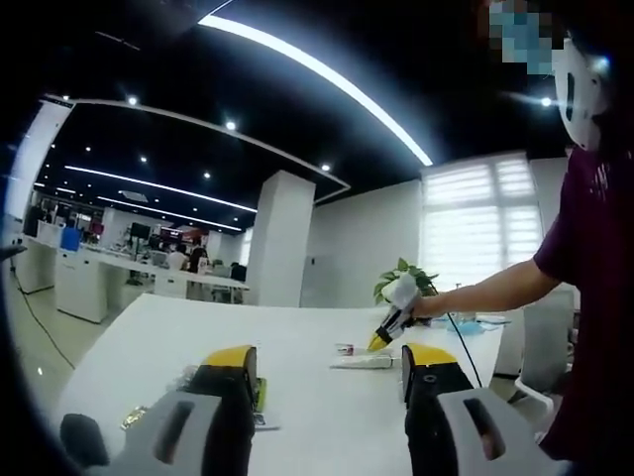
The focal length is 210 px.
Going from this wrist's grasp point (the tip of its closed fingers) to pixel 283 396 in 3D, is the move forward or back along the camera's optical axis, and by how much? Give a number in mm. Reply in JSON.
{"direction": "forward", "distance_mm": 162}

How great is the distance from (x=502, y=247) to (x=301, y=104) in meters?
2.887

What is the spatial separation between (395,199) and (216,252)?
478.4 cm

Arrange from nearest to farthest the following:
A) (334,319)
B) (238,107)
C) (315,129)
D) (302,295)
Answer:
(334,319)
(238,107)
(315,129)
(302,295)

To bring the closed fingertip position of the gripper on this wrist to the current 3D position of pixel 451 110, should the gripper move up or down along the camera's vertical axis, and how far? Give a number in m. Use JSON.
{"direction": "up", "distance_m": 1.663}

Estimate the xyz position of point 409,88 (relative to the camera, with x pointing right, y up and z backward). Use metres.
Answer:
(0.866, 1.686, -1.558)

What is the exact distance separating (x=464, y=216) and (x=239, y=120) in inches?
125.55

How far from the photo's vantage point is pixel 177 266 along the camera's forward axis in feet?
9.906

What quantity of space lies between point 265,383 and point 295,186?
3181 mm

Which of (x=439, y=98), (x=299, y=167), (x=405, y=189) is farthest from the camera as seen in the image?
(x=299, y=167)

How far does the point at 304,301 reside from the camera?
4.102m

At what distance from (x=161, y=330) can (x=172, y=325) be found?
0.070 m

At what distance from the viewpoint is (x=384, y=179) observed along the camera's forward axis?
3.250 metres

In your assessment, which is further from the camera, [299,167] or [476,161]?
[299,167]

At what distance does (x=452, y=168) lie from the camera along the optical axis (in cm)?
243.1

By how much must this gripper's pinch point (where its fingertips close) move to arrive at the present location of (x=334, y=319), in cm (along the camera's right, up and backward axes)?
(4.5, -30.5, -93.0)

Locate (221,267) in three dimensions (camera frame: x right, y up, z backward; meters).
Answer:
(-2.146, -0.323, -3.917)

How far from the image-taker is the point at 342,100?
6.275 feet

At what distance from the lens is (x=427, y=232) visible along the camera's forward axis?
103.64 inches

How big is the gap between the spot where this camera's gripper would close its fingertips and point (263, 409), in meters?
0.229

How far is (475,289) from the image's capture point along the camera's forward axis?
1.159 ft

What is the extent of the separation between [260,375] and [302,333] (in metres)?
0.376

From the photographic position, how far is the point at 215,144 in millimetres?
2705

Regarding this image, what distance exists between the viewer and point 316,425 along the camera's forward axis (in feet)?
0.702

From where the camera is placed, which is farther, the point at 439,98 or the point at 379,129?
the point at 379,129

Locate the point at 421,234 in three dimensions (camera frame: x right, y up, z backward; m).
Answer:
(1.315, 0.233, -2.678)

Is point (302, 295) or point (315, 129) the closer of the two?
point (315, 129)
